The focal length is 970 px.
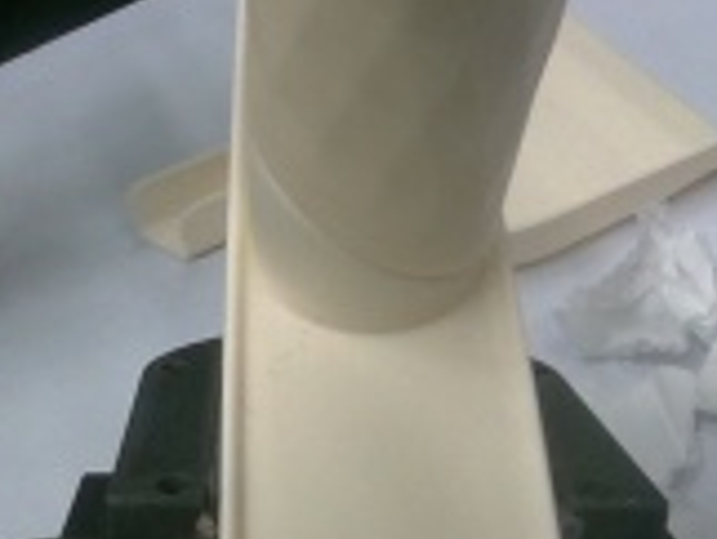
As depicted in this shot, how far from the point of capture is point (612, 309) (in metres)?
0.288

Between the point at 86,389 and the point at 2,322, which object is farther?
the point at 2,322

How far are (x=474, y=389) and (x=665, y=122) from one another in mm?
273

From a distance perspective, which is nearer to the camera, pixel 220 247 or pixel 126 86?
pixel 220 247

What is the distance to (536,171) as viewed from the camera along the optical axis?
1.111 ft

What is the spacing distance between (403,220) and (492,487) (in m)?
0.024

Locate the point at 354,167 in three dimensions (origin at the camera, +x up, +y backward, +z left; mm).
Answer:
(8, -79, 1)

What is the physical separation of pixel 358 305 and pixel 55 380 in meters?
0.259

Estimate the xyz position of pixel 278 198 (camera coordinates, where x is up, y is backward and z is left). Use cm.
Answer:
(0.6, -8.6, 0.7)

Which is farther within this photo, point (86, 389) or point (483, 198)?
point (86, 389)

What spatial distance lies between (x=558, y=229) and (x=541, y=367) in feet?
0.668

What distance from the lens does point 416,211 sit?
0.082 meters

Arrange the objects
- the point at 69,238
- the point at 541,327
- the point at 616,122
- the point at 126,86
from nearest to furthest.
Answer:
the point at 541,327, the point at 616,122, the point at 69,238, the point at 126,86

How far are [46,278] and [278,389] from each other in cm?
29.8

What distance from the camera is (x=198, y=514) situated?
0.078m

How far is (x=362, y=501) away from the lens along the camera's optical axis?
8.0 centimetres

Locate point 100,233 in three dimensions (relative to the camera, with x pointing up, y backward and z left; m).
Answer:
(0.014, -0.374, 0.101)

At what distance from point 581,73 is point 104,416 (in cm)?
20.8

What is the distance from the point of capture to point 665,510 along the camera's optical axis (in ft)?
0.273

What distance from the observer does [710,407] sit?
10.40 inches

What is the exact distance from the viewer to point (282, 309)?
0.092 metres

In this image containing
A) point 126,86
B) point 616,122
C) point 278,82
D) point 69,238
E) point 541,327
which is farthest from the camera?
point 126,86

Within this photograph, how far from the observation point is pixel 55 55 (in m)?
0.476
